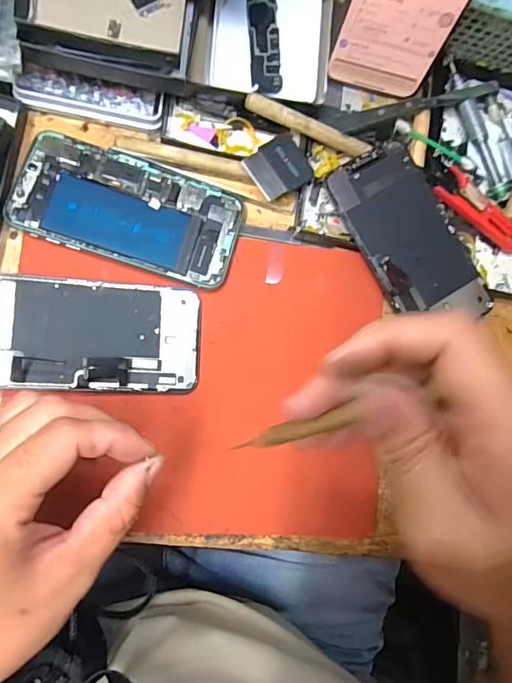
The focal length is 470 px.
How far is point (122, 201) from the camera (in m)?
0.315
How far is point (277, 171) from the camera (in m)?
0.330
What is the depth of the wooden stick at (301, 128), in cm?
32.7
